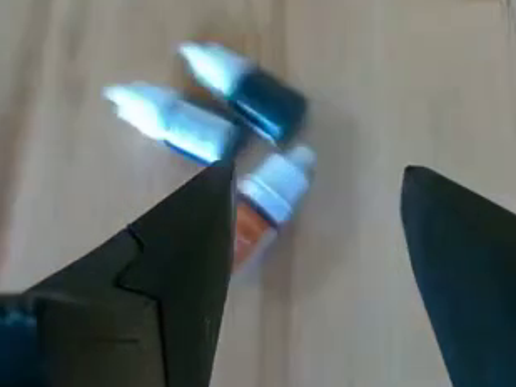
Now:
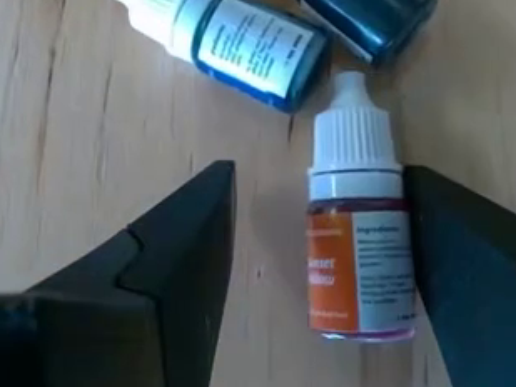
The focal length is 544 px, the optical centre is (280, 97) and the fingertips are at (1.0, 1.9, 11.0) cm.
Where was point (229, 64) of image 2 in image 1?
[182, 141]
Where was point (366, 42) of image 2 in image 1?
[269, 130]
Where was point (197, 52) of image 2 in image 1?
[162, 134]
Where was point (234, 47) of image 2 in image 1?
[185, 132]
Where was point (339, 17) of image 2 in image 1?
[253, 115]
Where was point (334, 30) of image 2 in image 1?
[249, 124]
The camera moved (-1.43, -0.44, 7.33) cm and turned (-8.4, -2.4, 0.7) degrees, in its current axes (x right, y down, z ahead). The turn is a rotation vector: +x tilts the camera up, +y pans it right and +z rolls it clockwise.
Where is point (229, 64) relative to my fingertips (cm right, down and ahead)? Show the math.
In image 1: (182, 141)
Lens distortion: small
Corrected for the turn = (182, 141) rotated by (8.4, 2.4, -0.7) degrees = (206, 62)
Shift in x = 206 − 229 = -23 px
Pixels from centre = 206 − 280 = -74 px
Depth = (focal length × move right − pixels from centre × move ahead) ÷ shift = (544 × (-1.43) − (-74) × 7.33) ÷ (-23) = (-777.92 − (-542.42)) ÷ (-23) = -235.5 ÷ (-23) = 10.2 cm
Right of the camera = (x − centre x) × depth ÷ focal length = (229 − 280) × 10.2 ÷ 544 = -1.0 cm
Down from the camera = (y − centre y) × depth ÷ focal length = (64 − 97) × 10.2 ÷ 544 = -0.6 cm
Offset = (right, down, depth) − fingertips = (-1.0, -0.6, 10.2) − (1.0, 1.9, 11.0) = (-2.0, -2.5, -0.8) cm
Between the fingers? no
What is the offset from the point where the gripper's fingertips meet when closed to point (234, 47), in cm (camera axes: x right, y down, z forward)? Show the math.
In image 1: (185, 132)
Lens distortion: small
Corrected for the turn = (185, 132) rotated by (8.4, 2.4, -0.7) degrees = (208, 53)
Shift in x = 208 − 234 = -26 px
Pixels from centre = 208 − 280 = -72 px
Depth = (focal length × move right − pixels from centre × move ahead) ÷ shift = (544 × (-1.43) − (-72) × 7.33) ÷ (-26) = (-777.92 − (-527.76)) ÷ (-26) = -250.16 ÷ (-26) = 9.6 cm
Right of the camera = (x − centre x) × depth ÷ focal length = (234 − 280) × 9.6 ÷ 544 = -0.8 cm
Down from the camera = (y − centre y) × depth ÷ focal length = (47 − 97) × 9.6 ÷ 544 = -0.9 cm
Offset = (right, down, depth) − fingertips = (-0.8, -0.9, 9.6) − (1.0, 1.9, 11.0) = (-1.8, -2.8, -1.4) cm
Between the fingers? no
